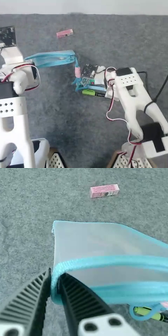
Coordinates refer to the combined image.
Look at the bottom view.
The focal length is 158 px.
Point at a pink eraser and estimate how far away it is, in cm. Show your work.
Position in the image: (104, 191)
Edge pixels: (89, 192), (119, 189)
Apparent span = sqrt((119 - 89)^2 + (192 - 189)^2) = 30 px
Real span: about 5.7 cm
Distance from the camera = focal length * real span / apparent span = 158 * 5.7 / 30 = 30.0 cm
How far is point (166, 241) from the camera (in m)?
0.29
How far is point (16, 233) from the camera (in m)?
0.28
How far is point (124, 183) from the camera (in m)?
0.32
